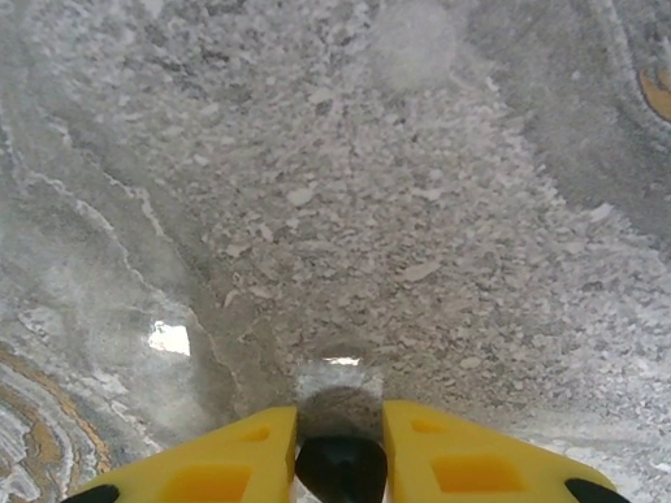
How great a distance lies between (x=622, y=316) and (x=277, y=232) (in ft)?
0.198

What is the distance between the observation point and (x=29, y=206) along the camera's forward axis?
0.077m

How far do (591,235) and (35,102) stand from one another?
86 mm

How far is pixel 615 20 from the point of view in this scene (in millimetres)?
68

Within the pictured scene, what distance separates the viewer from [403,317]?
0.283ft

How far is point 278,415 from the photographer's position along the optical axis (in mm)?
86

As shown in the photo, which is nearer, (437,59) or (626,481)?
(437,59)

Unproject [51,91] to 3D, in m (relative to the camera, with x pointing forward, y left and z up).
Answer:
(0.070, 0.040, 0.023)

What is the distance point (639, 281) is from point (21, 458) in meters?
0.116

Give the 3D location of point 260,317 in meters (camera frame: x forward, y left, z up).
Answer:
(0.085, 0.013, -0.011)

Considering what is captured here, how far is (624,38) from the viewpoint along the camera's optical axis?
0.069m

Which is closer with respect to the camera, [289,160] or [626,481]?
[289,160]

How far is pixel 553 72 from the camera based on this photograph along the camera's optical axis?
0.071 m

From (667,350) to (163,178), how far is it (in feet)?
0.298

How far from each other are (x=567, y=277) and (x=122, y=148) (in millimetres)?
73

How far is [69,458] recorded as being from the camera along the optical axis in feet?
0.316

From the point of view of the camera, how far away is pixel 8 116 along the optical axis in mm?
71

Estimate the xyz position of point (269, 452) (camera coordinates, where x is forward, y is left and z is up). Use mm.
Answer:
(73, 9, -29)

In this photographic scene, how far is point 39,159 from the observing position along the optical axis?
2.91 inches

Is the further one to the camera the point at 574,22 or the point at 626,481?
the point at 626,481
